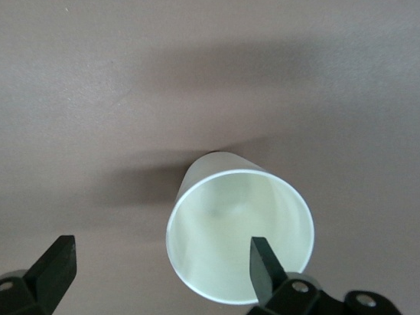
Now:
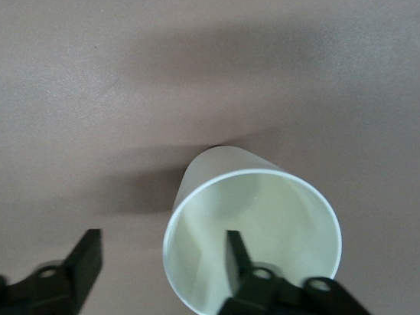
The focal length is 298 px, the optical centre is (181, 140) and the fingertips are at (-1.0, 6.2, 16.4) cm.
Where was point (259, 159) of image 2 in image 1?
[251, 164]
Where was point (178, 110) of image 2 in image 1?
[182, 119]
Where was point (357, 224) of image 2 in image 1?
[335, 226]
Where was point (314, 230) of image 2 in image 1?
[291, 228]
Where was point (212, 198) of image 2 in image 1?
[207, 196]
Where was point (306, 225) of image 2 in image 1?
[285, 223]
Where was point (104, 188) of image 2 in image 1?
[113, 186]
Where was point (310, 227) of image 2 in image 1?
[288, 225]
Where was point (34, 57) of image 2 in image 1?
[58, 69]
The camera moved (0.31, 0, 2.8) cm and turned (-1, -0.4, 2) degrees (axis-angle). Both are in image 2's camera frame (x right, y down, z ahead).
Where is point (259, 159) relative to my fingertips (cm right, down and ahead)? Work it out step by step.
Same point in image 1: (251, 164)
Lens distortion: small
Without the rotation = (251, 164) rotated by (1, 0.4, -2) degrees = (254, 156)
Parallax in x = 254 - 259 = -5 px, too small to triangulate
Estimated depth ≈ 15.5 cm
Right of the camera = (x - centre x) · depth / focal length = (259 - 181) · 15.5 / 298 = 4.1 cm
Down from the camera = (y - centre y) · depth / focal length = (159 - 140) · 15.5 / 298 = 1.0 cm
From the fingertips = (right, down, depth) - fingertips = (4.1, 1.0, 15.5) - (-1.0, 6.2, 16.4) = (5.1, -5.2, -0.9) cm
Is that point where the fingertips would close? no
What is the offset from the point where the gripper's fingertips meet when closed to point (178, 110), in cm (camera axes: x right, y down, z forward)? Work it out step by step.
Same point in image 1: (182, 119)
Lens distortion: small
Without the rotation = (182, 119) rotated by (1, 0.4, -2) degrees = (183, 114)
Parallax in x = 183 - 178 = 5 px, too small to triangulate
Estimated depth ≈ 19.6 cm
Right of the camera = (x - centre x) · depth / focal length = (178 - 181) · 19.6 / 298 = -0.2 cm
Down from the camera = (y - centre y) · depth / focal length = (110 - 140) · 19.6 / 298 = -2.0 cm
From the fingertips = (right, down, depth) - fingertips = (-0.2, -2.0, 19.6) - (-1.0, 6.2, 16.4) = (0.8, -8.2, 3.2) cm
Is that point where the fingertips would close? no
